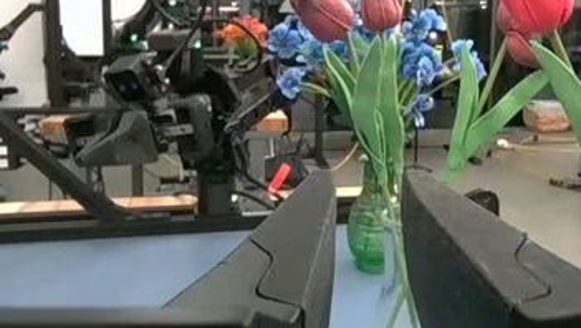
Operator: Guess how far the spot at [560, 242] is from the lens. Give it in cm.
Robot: 285 cm.
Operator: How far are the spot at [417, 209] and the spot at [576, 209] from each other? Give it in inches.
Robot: 146 in.
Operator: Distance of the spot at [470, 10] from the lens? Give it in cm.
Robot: 462 cm.
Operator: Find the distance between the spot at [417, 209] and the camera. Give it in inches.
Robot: 4 in.
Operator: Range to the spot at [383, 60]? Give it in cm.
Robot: 36 cm.
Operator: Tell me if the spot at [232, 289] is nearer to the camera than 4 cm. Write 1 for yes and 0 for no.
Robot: 0
